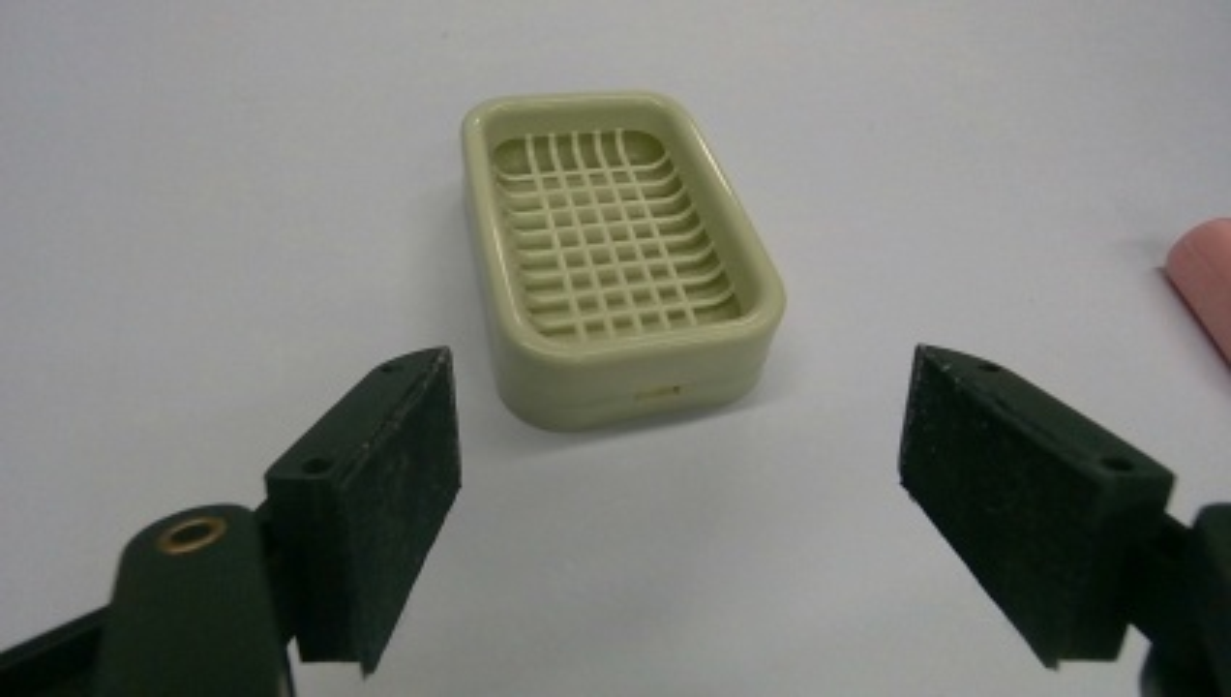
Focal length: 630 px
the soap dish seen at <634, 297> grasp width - 3 in
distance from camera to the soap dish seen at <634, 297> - 8 in
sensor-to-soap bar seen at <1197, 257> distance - 9 in
